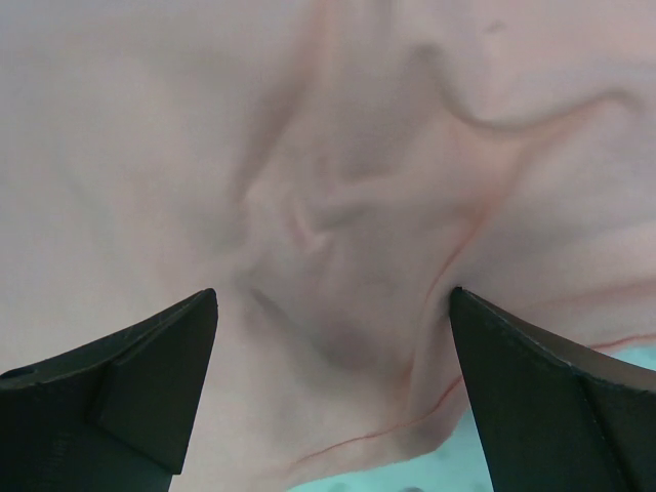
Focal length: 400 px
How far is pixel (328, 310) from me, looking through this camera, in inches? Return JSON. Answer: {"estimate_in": 6}
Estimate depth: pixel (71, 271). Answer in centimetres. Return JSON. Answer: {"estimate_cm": 19}
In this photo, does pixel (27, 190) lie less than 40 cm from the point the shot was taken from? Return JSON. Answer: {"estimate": true}
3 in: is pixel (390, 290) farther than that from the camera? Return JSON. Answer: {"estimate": true}
